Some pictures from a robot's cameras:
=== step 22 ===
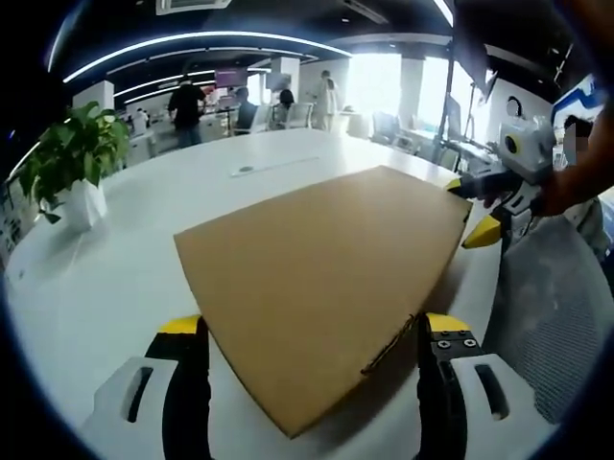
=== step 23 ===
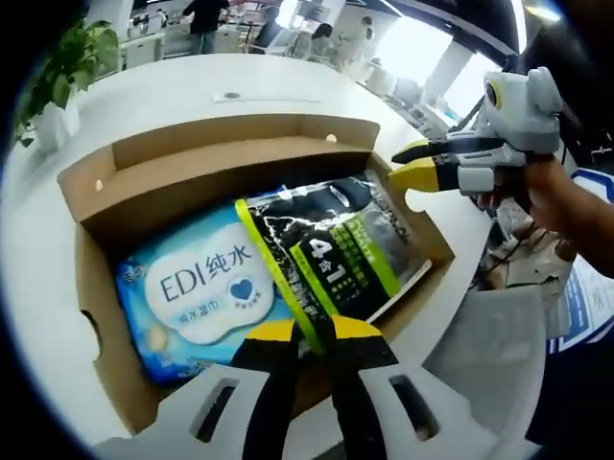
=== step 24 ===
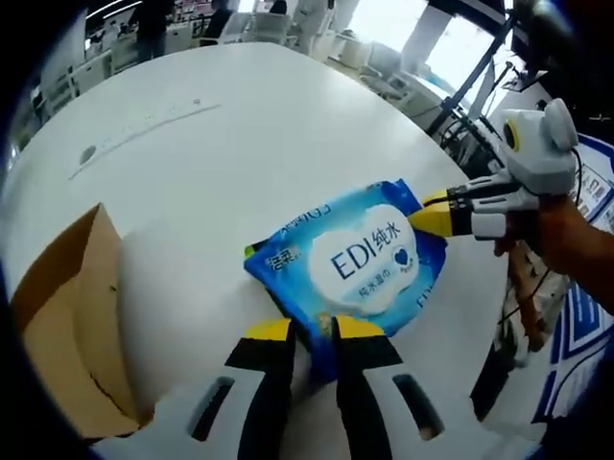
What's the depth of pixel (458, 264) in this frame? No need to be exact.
Pixel (458, 264) appears at a camera distance of 23 cm.
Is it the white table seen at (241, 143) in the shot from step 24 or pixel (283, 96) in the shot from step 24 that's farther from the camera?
Measured from the camera, the farther of the white table seen at (241, 143) in the shot from step 24 and pixel (283, 96) in the shot from step 24 is pixel (283, 96) in the shot from step 24.
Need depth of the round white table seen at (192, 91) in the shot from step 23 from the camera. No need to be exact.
The estimated depth of the round white table seen at (192, 91) in the shot from step 23 from the camera is 33 cm.
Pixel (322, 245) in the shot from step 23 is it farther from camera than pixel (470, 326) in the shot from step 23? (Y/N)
N
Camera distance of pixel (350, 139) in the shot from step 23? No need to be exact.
Pixel (350, 139) in the shot from step 23 is at a depth of 25 cm.
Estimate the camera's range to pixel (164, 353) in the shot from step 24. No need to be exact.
As far as I can tell, pixel (164, 353) in the shot from step 24 is 10 cm from the camera.
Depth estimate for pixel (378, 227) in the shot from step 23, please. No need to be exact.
The camera sees pixel (378, 227) in the shot from step 23 at a depth of 18 cm.
